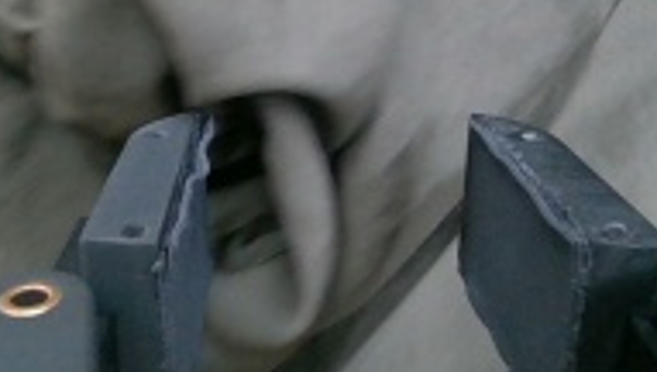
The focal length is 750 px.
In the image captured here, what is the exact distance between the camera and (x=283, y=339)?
0.350ft

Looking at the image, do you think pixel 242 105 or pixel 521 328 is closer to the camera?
pixel 521 328

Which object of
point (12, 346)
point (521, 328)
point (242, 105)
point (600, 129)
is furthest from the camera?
point (600, 129)

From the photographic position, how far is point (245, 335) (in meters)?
0.10

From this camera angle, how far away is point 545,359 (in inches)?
3.10

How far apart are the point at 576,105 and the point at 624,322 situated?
0.378ft

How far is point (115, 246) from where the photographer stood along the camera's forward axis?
72 mm

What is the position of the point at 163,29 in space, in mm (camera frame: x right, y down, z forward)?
(-22, -21, 97)

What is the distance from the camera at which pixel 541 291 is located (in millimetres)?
80

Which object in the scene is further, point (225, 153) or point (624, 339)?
point (225, 153)

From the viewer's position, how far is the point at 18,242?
0.11 meters

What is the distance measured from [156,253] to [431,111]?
0.261 feet

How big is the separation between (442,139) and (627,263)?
0.07 m

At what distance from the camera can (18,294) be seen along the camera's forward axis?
0.07 meters

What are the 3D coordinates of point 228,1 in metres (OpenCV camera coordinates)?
(-0.014, -0.025, 0.099)

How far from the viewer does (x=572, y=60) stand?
178 millimetres

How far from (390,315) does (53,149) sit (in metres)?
0.07

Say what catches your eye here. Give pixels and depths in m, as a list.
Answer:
- garment (644, 15): 0.194 m
